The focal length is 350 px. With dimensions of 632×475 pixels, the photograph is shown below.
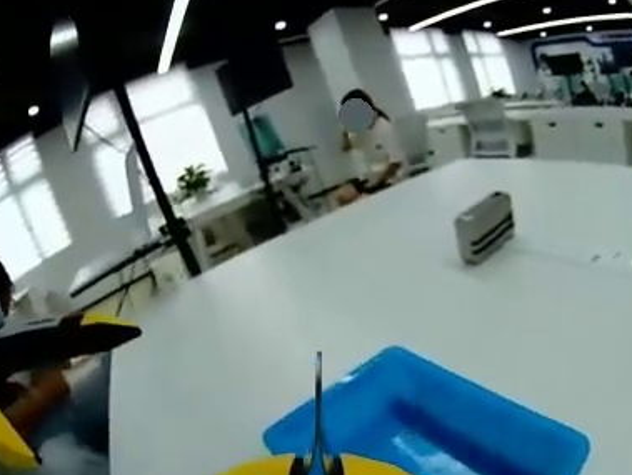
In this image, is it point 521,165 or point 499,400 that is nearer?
point 499,400

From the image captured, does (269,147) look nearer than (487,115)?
Yes

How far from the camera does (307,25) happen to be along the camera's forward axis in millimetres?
4123

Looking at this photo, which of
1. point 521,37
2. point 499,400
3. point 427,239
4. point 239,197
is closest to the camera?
point 499,400

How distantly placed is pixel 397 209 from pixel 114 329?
67.2 cm

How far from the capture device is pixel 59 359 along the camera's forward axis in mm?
203

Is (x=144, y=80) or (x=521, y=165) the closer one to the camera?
(x=521, y=165)

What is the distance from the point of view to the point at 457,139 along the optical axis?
2798 mm

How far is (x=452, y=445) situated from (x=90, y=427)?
920mm

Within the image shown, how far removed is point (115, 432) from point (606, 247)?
2.174 ft

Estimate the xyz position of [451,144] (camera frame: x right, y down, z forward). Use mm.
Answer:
(1178, -849, 2882)

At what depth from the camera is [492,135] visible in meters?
2.50

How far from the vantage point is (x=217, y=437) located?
0.908ft

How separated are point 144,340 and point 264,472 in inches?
21.56

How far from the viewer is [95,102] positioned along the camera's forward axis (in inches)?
138.40

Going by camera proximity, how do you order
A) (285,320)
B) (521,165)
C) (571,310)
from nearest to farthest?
(571,310), (285,320), (521,165)

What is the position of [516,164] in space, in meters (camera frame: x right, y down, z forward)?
(0.573, -0.229, 0.890)

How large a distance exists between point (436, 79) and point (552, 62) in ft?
6.15

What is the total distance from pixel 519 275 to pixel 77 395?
1.08 meters

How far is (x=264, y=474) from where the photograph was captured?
0.08 metres

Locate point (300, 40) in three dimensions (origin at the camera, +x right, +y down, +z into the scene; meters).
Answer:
(-0.200, -2.772, 4.387)

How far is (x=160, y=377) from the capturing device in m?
0.41

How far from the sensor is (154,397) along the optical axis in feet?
1.20
